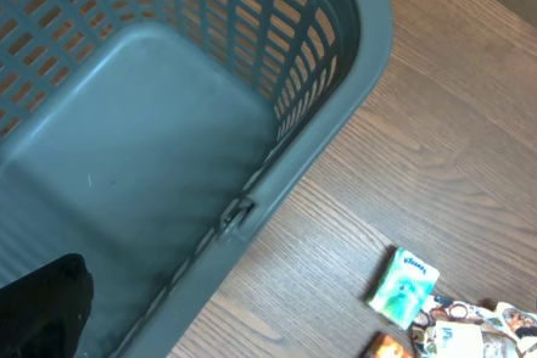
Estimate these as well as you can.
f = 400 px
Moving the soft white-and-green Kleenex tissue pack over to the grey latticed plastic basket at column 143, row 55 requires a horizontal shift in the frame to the left.
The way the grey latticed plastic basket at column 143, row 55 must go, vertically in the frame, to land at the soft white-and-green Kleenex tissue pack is down.
